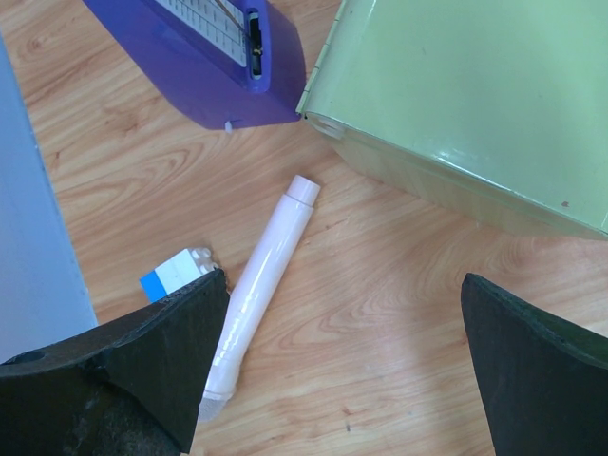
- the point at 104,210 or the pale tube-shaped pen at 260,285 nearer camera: The pale tube-shaped pen at 260,285
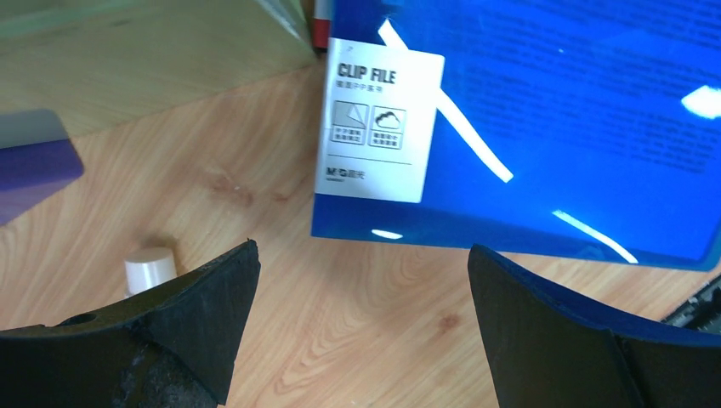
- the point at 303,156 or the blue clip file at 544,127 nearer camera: The blue clip file at 544,127
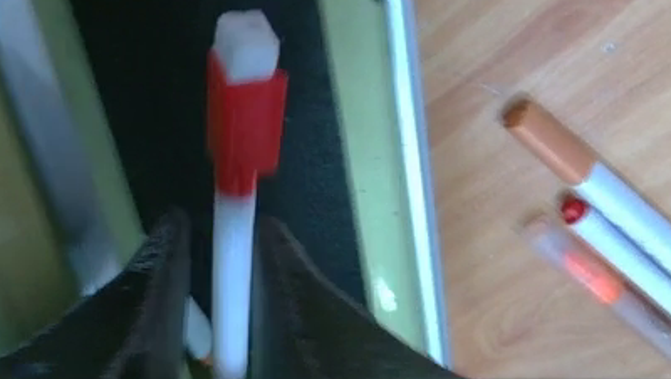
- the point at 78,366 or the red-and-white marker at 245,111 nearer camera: The point at 78,366
